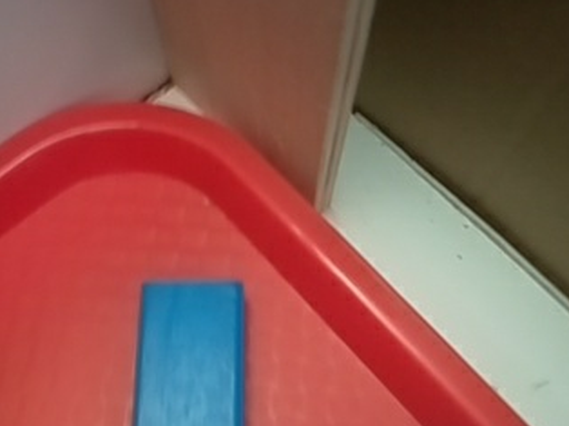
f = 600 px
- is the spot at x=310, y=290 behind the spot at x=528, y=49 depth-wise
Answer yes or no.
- Yes
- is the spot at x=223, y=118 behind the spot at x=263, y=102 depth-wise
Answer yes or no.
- Yes
